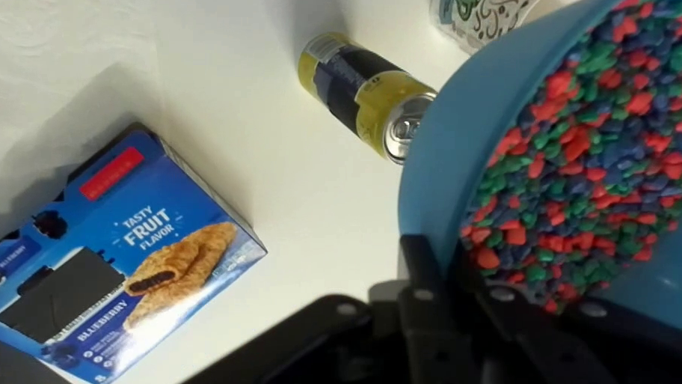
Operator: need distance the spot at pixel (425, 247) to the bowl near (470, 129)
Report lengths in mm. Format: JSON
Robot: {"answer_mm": 35}
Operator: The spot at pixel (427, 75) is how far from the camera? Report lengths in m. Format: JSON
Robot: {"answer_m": 0.537}
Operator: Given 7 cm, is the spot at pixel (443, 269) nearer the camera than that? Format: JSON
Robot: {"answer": false}
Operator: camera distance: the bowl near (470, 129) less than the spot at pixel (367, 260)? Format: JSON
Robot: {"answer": true}
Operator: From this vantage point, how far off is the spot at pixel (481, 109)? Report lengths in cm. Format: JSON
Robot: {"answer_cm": 14.7}
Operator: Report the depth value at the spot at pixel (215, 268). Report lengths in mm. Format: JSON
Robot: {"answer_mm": 479}
